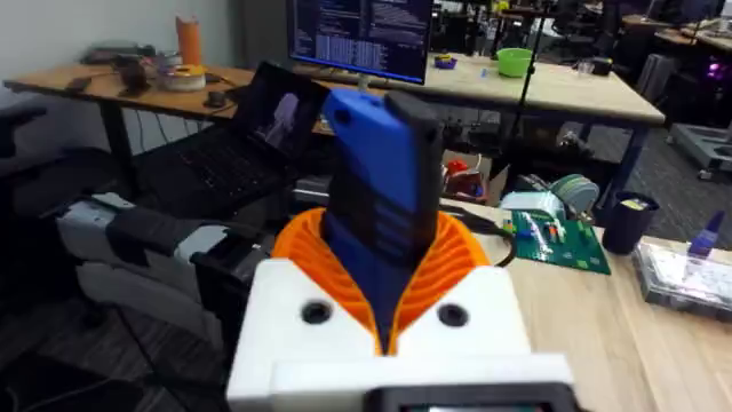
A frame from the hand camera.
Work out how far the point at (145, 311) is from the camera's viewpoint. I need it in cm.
It's 43.3cm away.
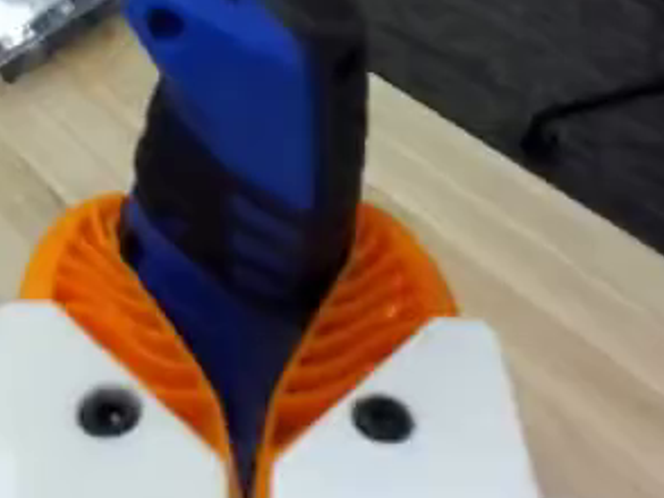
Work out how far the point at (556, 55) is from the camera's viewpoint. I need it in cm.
It's 202.3cm away.
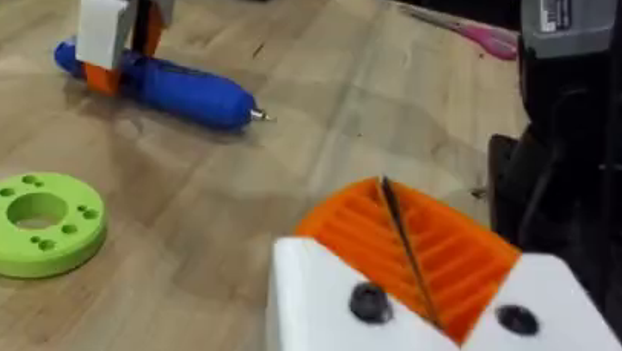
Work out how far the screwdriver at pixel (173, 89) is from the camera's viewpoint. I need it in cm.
It's 49.4cm away.
